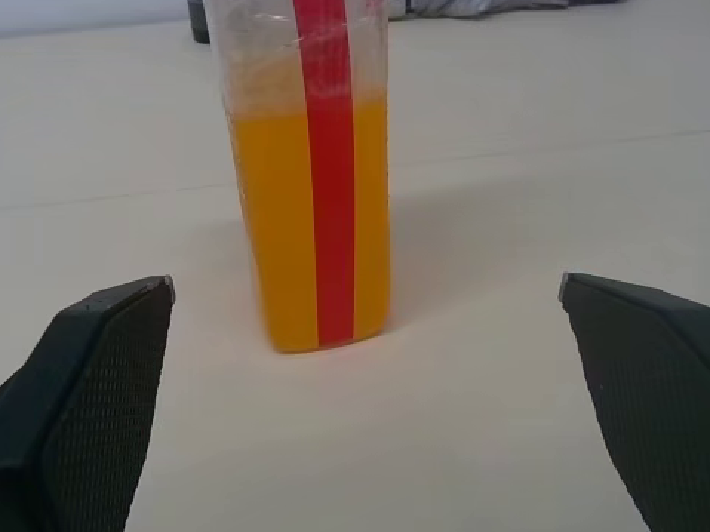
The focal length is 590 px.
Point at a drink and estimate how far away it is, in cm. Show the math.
Location: (297, 220)
Endpoints: (228, 119), (388, 114)
Size in the image = sqrt((388 - 228)^2 + (119 - 114)^2) = 160 px
True size: about 4.5 cm
Depth = focal length * true size / size in the image = 590 * 4.5 / 160 = 16.6 cm
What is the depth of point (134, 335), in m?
0.083
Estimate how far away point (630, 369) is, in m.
0.083
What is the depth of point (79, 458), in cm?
6.4
